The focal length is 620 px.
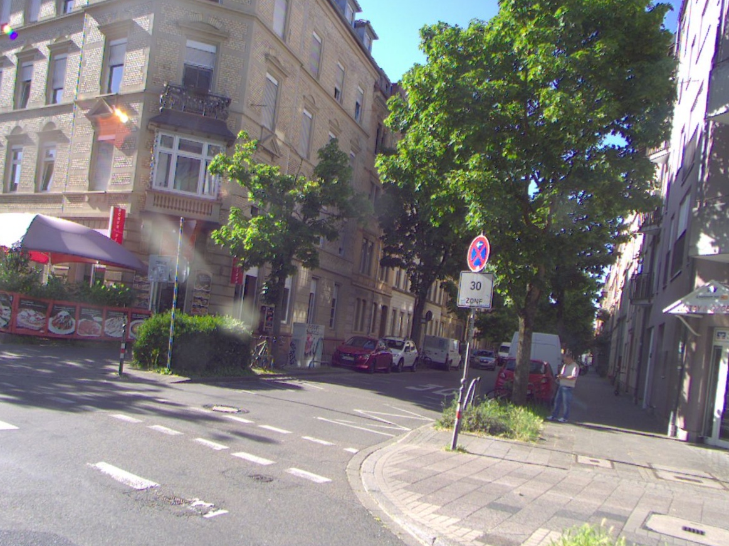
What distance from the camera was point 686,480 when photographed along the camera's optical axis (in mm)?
8877

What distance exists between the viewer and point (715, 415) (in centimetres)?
1701

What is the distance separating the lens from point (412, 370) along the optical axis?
31.4m

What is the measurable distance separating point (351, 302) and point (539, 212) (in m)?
22.1

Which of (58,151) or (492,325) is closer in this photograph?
(58,151)

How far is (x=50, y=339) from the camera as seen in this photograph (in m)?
16.5

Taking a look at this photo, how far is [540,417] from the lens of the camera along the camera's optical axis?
48.6 ft

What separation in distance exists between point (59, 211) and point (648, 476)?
22741 mm

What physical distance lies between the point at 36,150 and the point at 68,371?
55.3 ft

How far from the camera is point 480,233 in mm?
12670

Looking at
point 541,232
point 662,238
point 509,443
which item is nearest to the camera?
point 509,443

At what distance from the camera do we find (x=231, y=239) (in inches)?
738

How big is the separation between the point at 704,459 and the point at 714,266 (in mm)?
4768

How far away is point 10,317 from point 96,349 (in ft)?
9.05

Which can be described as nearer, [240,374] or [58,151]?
[240,374]

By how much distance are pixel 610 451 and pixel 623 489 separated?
3515 millimetres

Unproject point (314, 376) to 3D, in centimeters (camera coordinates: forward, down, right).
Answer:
(2015, 330, -165)

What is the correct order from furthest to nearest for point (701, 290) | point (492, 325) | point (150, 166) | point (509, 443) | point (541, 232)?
point (492, 325)
point (150, 166)
point (541, 232)
point (701, 290)
point (509, 443)

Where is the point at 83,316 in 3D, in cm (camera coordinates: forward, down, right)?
(1701, 119, -803)

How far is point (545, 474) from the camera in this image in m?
8.05

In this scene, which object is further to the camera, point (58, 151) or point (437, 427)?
point (58, 151)

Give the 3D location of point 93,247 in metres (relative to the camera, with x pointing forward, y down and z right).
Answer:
(19.39, -0.81, -8.76)

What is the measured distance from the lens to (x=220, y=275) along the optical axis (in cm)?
2280
